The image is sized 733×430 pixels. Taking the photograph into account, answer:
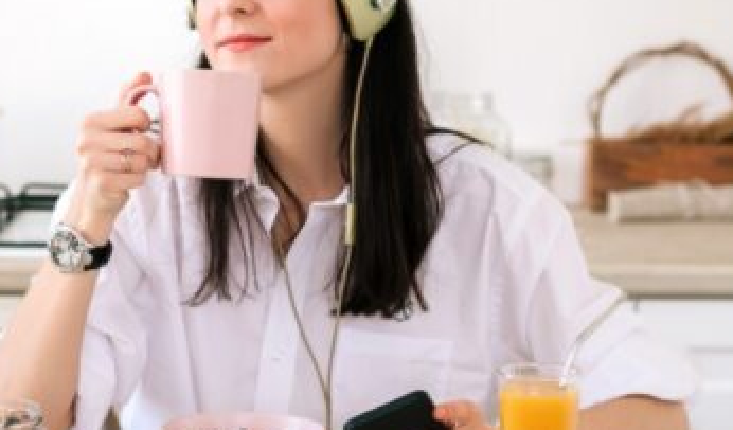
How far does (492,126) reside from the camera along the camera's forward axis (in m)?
3.06

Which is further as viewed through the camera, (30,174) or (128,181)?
(30,174)

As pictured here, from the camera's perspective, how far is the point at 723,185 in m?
3.12

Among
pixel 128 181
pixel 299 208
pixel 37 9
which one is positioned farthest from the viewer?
pixel 37 9

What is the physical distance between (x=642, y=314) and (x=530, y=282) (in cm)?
72

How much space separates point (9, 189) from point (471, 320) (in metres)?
1.39

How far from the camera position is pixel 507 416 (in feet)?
4.66

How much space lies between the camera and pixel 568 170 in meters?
3.21

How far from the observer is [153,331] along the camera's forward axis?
75.4 inches

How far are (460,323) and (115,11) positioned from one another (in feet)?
4.66

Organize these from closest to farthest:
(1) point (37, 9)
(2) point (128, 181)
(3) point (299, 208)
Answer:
(2) point (128, 181), (3) point (299, 208), (1) point (37, 9)

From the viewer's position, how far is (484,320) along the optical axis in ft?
6.37

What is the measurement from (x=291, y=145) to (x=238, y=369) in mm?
247

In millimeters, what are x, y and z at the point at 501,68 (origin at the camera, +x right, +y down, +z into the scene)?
(235, -256, 3223)

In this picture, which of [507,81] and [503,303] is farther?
[507,81]

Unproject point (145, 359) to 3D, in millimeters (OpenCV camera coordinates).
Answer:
(-231, 150, 1901)

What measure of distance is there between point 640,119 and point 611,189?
187 mm

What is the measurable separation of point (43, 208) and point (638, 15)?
1087 millimetres

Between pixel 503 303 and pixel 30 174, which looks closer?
pixel 503 303

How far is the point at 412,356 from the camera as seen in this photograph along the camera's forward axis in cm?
190

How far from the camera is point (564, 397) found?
1.41m

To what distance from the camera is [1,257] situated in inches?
102

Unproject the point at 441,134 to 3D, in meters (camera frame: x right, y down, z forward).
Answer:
(0.08, -0.09, 2.04)
